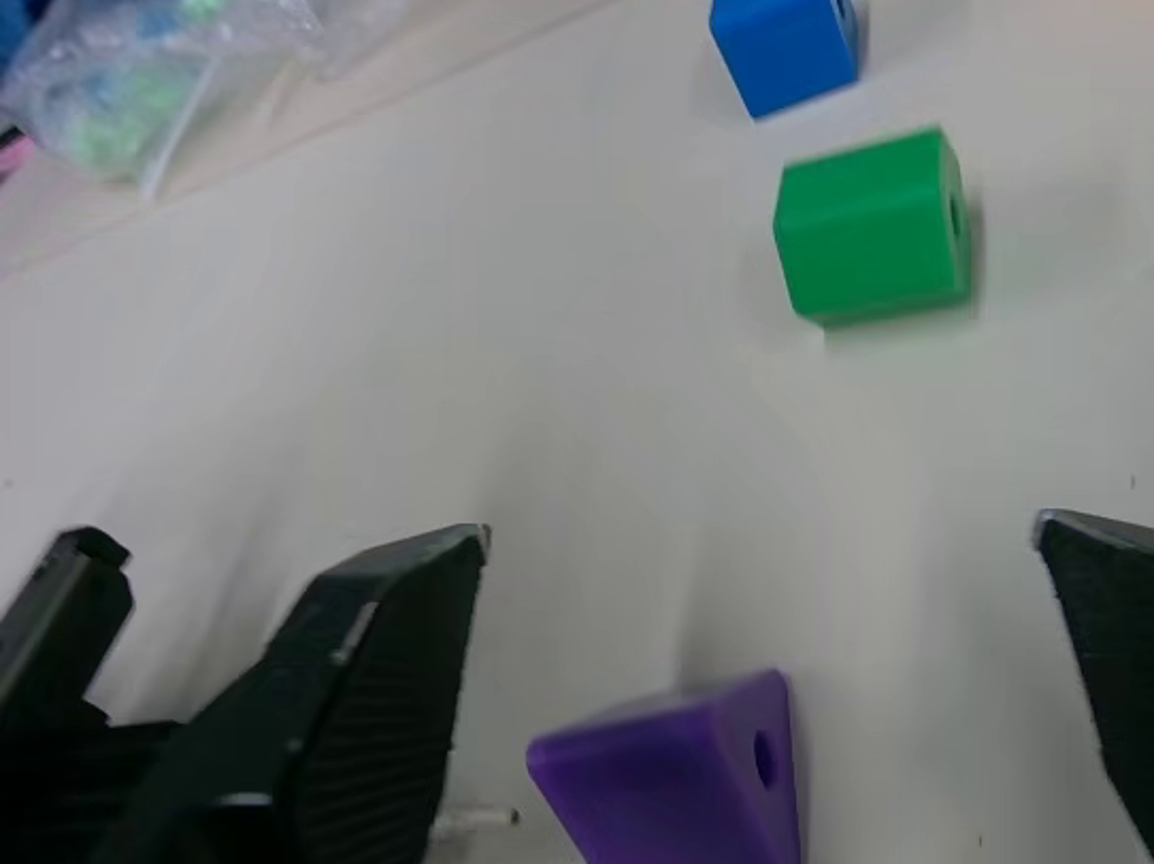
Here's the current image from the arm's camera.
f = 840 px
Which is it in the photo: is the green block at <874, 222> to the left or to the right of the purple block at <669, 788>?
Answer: Right.
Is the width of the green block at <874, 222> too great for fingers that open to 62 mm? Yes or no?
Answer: No.
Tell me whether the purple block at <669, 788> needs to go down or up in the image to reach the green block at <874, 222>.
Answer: Up.
